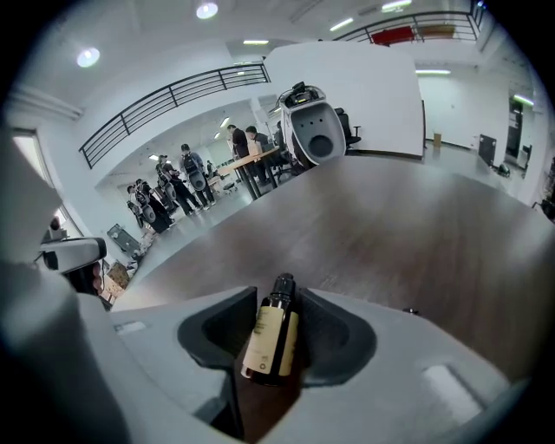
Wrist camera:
* **measured depth of the spot at (393, 284):** 84 mm
* **depth reading for the spot at (358, 200):** 183 mm
* **sensor-to-spot at (356, 174) distance:** 252 mm
* **depth separation the spot at (335, 146) to the spot at (204, 218):** 1833 mm
* **viewer distance to the spot at (313, 261):** 132 mm
* **the spot at (340, 128) distance from viewpoint:** 703 mm
